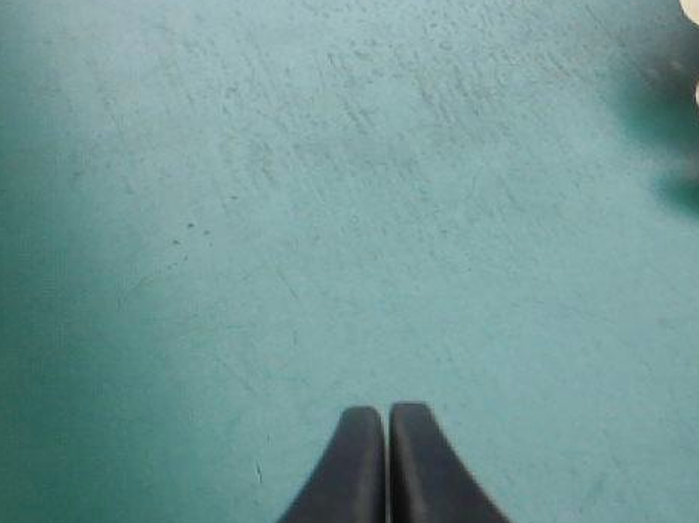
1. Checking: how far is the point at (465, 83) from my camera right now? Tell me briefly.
49.9 cm or so.
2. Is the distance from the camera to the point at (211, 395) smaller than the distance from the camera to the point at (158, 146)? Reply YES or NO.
YES
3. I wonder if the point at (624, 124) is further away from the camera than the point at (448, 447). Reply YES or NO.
YES
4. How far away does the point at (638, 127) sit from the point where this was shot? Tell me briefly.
The point at (638, 127) sits about 47.1 cm away.
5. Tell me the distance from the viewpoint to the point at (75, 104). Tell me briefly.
Approximately 48.5 cm.
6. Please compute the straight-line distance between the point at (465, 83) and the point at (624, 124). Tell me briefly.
~10.5 cm
